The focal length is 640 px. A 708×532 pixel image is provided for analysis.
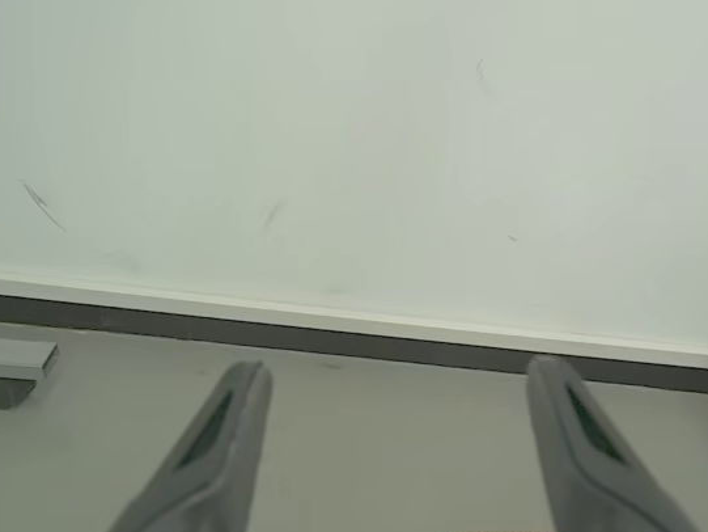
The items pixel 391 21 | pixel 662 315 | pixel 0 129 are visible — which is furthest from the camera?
pixel 662 315

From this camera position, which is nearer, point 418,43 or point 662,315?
point 418,43

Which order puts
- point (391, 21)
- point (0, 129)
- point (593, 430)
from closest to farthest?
point (593, 430), point (391, 21), point (0, 129)

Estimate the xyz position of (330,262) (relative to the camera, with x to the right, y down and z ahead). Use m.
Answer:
(-0.027, -0.002, 0.775)

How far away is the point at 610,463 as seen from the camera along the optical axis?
0.08 meters

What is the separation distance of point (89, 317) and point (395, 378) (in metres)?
0.40

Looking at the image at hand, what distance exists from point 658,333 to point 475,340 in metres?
0.24

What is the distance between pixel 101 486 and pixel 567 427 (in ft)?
2.13

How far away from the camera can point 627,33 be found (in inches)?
24.55

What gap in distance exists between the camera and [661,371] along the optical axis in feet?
2.71

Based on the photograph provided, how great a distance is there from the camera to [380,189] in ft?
2.37

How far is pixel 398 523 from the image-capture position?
2.046 feet

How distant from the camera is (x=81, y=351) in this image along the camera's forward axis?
80.3 cm

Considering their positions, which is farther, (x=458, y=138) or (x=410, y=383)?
(x=410, y=383)

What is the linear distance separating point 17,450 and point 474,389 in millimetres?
528

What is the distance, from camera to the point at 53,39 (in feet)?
2.17

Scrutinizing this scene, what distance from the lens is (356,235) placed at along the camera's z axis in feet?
2.47

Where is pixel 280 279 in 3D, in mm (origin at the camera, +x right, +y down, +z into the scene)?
(-88, 18, 792)

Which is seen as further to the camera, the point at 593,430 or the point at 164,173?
the point at 164,173

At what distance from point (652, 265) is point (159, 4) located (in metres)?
0.60

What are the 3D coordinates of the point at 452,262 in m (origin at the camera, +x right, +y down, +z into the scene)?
(0.119, -0.003, 0.765)

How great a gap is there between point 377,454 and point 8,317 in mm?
504

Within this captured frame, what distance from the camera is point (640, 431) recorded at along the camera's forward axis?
0.76 meters
